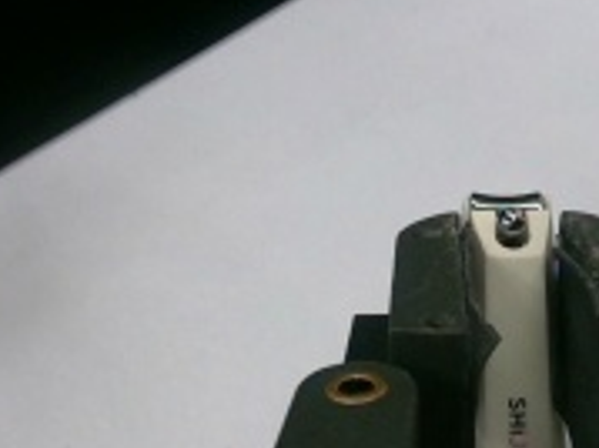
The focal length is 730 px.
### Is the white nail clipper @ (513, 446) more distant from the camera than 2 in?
Yes.

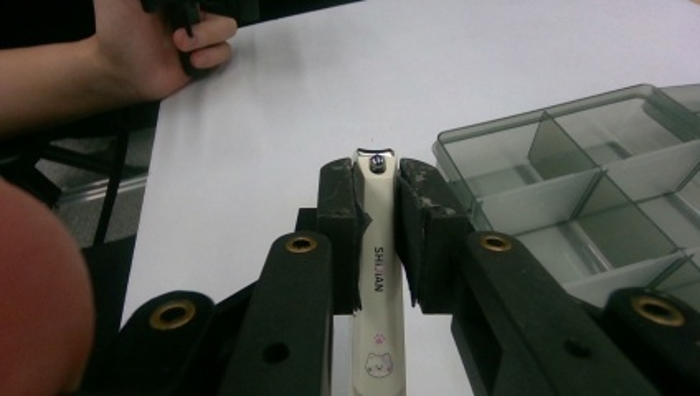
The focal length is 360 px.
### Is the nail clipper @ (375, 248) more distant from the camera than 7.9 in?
No.

